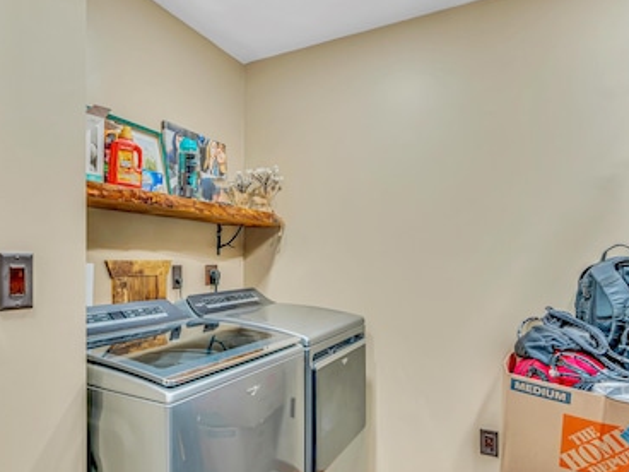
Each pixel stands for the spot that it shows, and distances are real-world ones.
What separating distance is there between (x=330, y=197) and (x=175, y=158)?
91 centimetres

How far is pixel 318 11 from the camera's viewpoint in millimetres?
2309

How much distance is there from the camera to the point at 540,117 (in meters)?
2.24

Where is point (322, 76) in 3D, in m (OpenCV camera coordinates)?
(0.02, -0.93, 2.65)

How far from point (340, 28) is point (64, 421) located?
7.55ft

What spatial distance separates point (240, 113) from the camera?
110 inches

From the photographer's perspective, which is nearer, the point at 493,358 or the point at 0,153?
the point at 0,153

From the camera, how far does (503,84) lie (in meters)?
2.30

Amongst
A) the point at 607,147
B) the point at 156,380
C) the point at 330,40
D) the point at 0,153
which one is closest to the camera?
the point at 0,153

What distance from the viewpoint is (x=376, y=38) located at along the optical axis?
8.30 feet

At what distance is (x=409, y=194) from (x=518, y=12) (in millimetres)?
967

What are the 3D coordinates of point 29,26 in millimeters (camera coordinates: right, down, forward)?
(-631, -463, 909)

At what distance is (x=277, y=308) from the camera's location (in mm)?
2317

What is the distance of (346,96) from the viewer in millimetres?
2581

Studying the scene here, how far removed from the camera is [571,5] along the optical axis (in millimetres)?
2215

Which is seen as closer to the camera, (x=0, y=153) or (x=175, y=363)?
(x=0, y=153)

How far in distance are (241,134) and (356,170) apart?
0.80 m

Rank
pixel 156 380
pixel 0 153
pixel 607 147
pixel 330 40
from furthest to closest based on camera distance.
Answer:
pixel 330 40 > pixel 607 147 > pixel 156 380 > pixel 0 153

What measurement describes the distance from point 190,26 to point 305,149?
920 mm

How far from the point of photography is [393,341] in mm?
2436

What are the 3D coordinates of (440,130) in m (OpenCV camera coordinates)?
(0.62, -0.53, 2.39)

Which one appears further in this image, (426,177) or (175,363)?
(426,177)

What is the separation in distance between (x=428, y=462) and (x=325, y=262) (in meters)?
1.16
